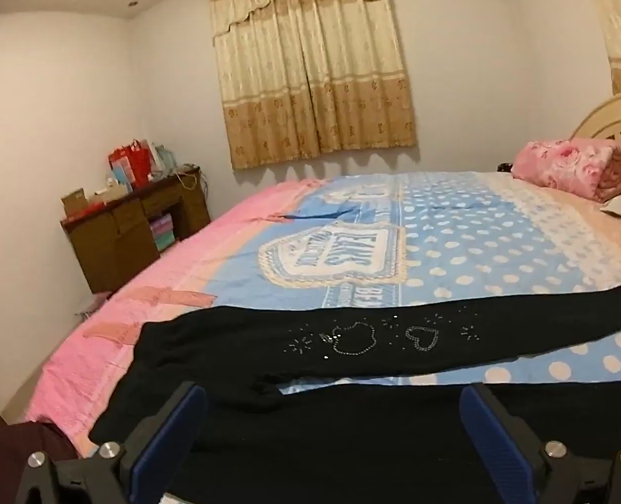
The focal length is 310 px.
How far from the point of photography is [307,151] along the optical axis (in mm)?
2379

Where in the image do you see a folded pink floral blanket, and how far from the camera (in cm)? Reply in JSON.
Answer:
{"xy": [571, 161], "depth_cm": 88.5}

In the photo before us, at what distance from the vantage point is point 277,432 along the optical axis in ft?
0.916

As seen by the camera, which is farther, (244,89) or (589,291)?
(244,89)

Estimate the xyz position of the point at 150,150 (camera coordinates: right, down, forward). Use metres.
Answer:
(-1.454, -0.963, 2.435)

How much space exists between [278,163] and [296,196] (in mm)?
1375

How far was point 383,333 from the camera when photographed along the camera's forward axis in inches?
15.40

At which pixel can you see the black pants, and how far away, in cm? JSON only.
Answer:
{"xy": [341, 404], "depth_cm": 29.4}

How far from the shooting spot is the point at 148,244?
196.9 cm

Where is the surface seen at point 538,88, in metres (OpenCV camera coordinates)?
(1.729, -1.401, 1.682)

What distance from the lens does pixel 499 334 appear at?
0.330 metres

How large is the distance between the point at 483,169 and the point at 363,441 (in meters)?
2.424

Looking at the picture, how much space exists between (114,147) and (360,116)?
2110mm

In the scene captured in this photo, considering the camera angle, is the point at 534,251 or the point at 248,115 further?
the point at 248,115

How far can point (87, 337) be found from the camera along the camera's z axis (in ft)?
1.623

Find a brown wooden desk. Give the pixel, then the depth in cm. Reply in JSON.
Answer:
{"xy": [136, 235], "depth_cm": 187.2}

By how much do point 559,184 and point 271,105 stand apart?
209.0 centimetres

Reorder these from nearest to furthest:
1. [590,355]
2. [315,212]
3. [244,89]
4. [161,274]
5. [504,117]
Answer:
1. [590,355]
2. [161,274]
3. [315,212]
4. [504,117]
5. [244,89]

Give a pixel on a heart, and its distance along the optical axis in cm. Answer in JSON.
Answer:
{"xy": [420, 338], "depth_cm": 36.6}

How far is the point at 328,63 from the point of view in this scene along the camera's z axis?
6.762ft

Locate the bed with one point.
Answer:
(66, 384)

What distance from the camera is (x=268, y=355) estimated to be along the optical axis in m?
0.393
